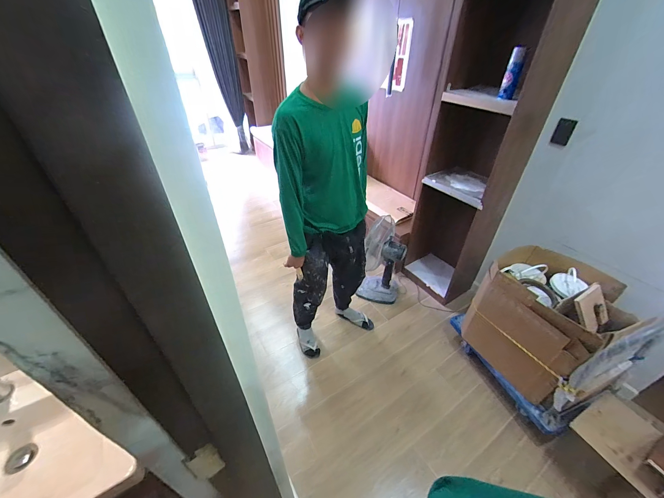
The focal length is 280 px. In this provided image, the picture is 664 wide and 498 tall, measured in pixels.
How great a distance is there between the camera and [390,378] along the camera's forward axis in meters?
1.573

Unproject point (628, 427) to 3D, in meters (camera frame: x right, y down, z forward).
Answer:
(1.213, 0.729, 1.144)

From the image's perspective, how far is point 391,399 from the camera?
1501 millimetres

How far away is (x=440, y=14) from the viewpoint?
1652mm

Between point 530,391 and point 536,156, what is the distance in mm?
1257

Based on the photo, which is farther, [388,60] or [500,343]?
[388,60]

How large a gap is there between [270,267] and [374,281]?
35.73 inches

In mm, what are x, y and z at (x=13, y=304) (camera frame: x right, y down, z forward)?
(-251, 44, 221)

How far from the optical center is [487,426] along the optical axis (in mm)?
1370

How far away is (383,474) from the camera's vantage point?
1.282 metres

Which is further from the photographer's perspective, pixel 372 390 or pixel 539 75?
pixel 372 390

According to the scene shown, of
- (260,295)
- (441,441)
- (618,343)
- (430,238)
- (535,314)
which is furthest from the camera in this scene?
(260,295)

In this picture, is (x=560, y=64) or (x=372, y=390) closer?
(x=560, y=64)

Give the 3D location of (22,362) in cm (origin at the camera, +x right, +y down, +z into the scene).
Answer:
(-27.0, 9.9, 24.5)

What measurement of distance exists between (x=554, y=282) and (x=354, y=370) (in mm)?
1178

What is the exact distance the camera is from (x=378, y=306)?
211.7 cm

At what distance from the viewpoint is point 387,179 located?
2561 mm

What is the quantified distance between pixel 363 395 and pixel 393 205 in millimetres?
1547

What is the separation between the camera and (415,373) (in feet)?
5.209

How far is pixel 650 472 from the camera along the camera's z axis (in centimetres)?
100.6

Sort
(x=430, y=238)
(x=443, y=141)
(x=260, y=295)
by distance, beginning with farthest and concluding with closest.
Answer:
(x=260, y=295)
(x=430, y=238)
(x=443, y=141)

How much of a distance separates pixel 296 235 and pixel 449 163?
1.196 metres

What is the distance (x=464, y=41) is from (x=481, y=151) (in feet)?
1.808
